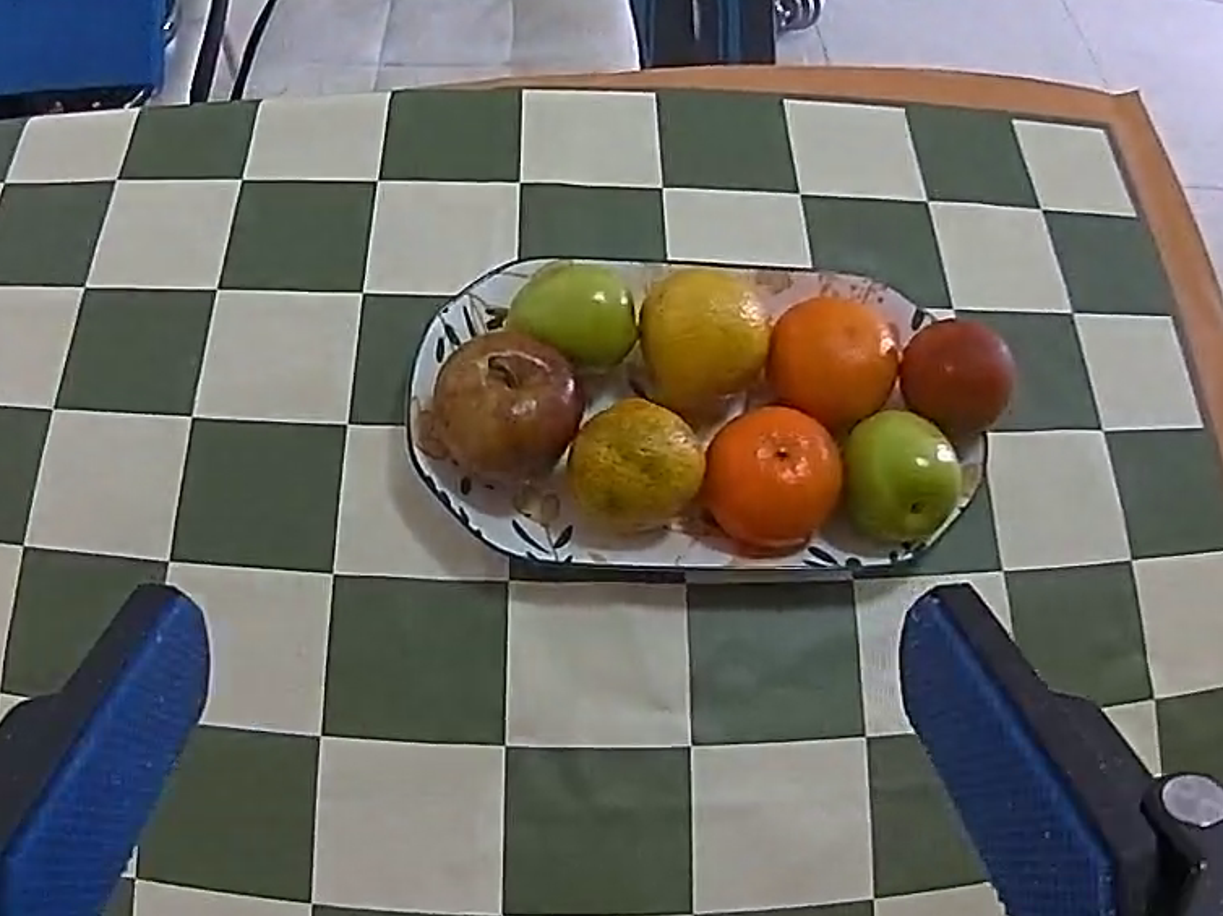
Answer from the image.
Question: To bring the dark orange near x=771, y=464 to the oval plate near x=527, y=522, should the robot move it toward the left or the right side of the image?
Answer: left

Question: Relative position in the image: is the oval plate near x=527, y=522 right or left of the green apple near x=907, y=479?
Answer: left

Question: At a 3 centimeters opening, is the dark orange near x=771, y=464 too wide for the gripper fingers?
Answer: yep

